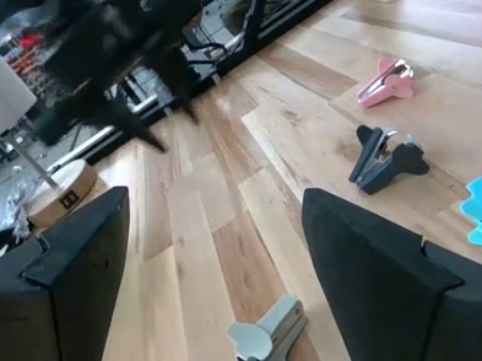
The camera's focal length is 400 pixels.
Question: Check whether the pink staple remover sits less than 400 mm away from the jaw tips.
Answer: yes

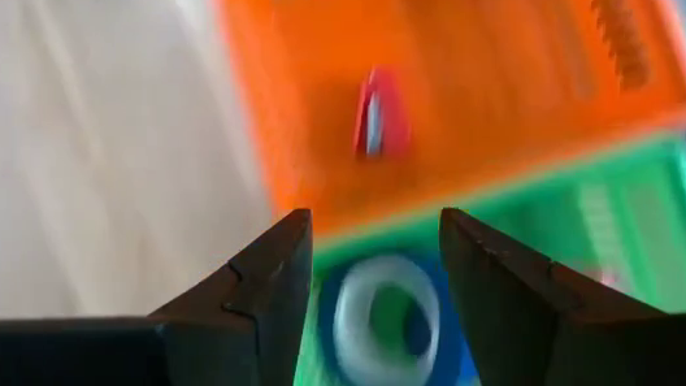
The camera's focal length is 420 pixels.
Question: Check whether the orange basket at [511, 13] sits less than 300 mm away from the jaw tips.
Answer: yes

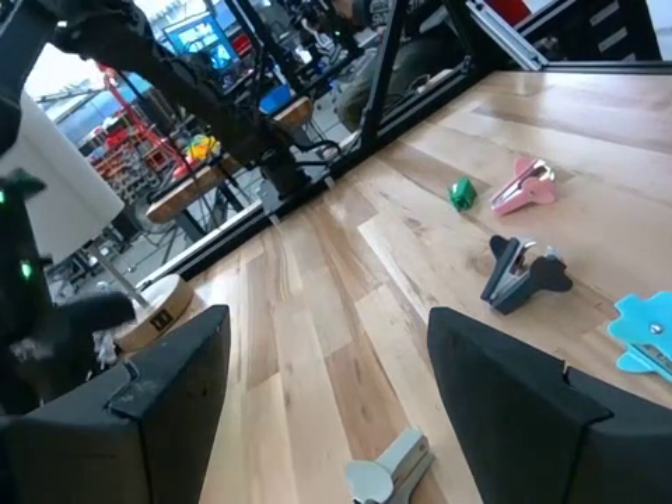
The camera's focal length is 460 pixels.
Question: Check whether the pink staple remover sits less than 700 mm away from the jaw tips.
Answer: yes

